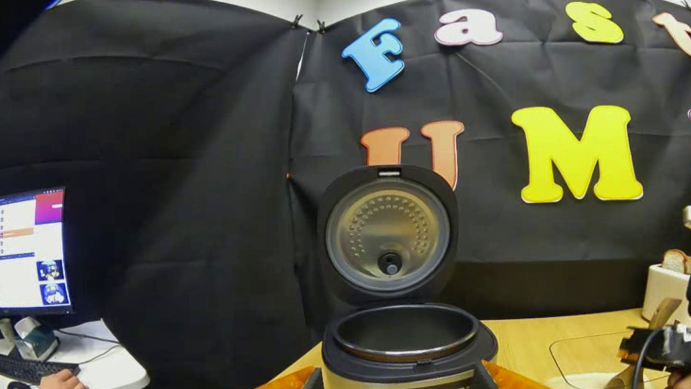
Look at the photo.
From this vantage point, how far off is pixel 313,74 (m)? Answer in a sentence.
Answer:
The depth of pixel 313,74 is 1.092 metres.
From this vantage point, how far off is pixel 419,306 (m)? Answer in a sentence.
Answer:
The depth of pixel 419,306 is 0.413 metres.
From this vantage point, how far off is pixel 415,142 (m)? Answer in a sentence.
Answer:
The depth of pixel 415,142 is 0.833 metres.
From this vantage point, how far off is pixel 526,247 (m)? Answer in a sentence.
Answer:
The depth of pixel 526,247 is 0.616 metres.
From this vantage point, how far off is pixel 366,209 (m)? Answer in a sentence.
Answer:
The depth of pixel 366,209 is 0.445 metres.
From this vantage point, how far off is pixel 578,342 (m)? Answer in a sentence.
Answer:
The depth of pixel 578,342 is 0.392 metres.
